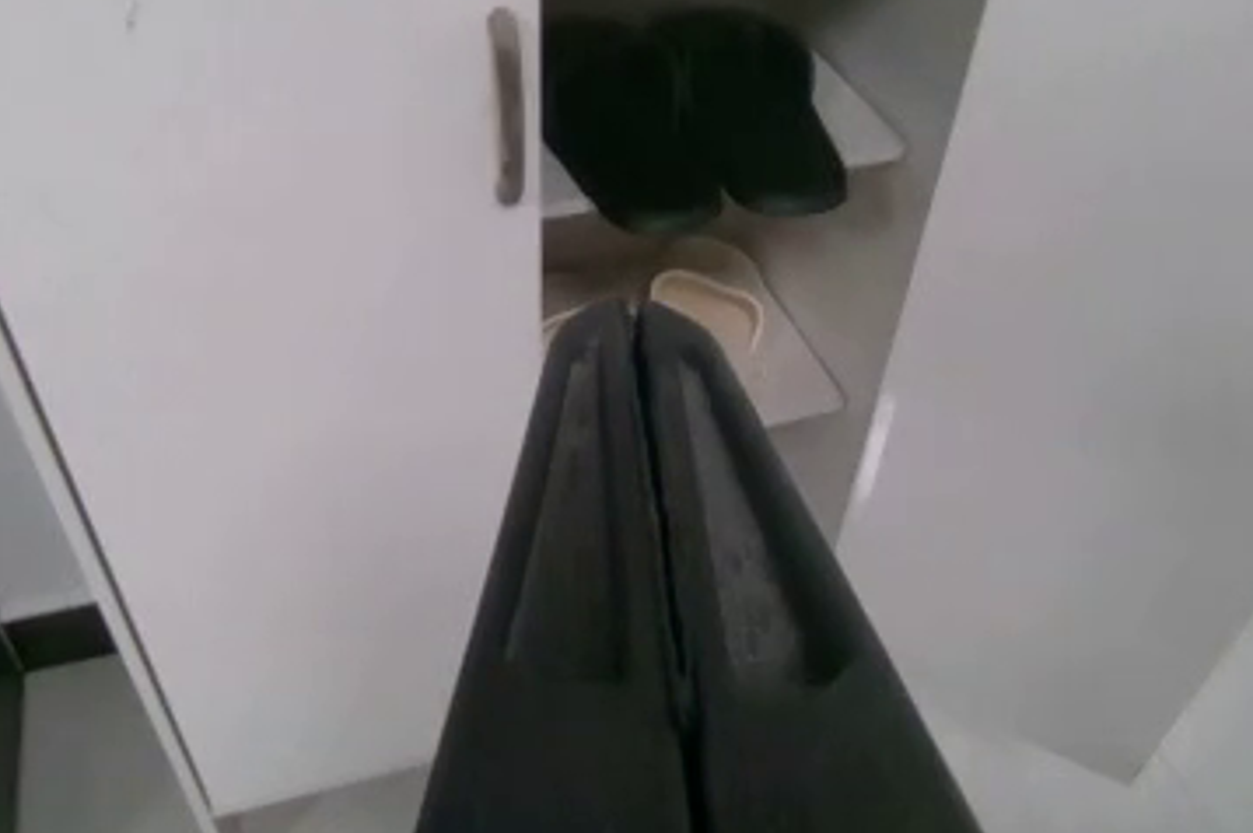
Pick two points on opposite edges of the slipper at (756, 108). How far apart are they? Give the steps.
Actual span ~ 7.7 cm
Endpoints: (680, 131), (808, 94)
Apparent span = sqrt((808 - 680)**2 + (131 - 94)**2) = 133 px
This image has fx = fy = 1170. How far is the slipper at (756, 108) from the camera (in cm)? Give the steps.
Depth = focal length * actual span / apparent span = 1170 * 7.7 / 133 = 67.7 cm
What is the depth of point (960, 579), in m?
0.765
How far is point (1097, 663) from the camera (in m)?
0.767
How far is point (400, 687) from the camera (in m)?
0.748
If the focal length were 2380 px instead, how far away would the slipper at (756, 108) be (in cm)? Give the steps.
Depth = focal length * actual span / apparent span = 2380 * 7.7 / 133 = 137.8 cm
